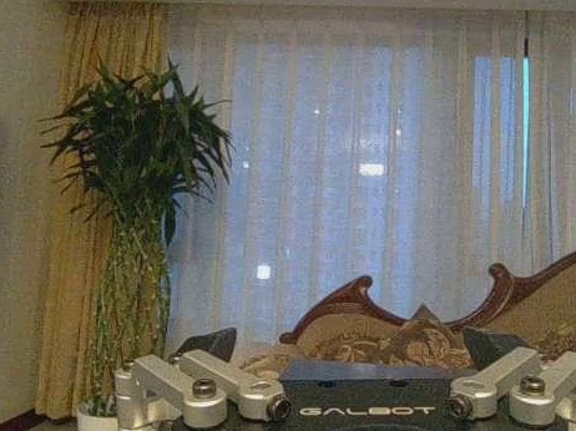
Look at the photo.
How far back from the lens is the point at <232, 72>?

2.87 meters

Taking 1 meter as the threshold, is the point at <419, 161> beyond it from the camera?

Yes

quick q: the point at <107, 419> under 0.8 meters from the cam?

No

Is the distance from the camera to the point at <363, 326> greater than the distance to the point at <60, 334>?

No

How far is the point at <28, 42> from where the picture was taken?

2.56 meters

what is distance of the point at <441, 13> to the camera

2.73 meters

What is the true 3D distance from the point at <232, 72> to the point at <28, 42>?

1.03 meters

